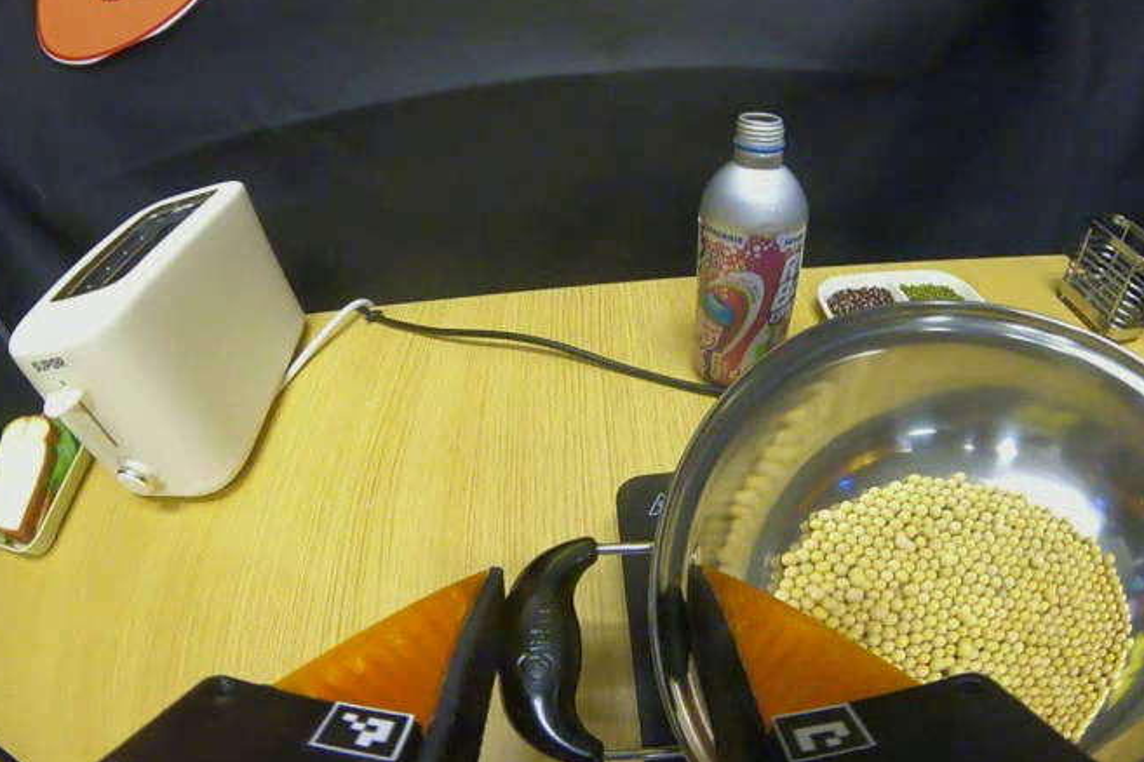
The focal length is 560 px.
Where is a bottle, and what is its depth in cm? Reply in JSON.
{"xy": [751, 227], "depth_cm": 26.9}
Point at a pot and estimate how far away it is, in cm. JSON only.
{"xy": [984, 392], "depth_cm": 21.0}
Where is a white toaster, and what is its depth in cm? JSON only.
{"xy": [155, 343], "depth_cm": 23.2}
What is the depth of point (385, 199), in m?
0.486
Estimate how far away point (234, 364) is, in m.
0.309
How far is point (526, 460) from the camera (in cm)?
31.4
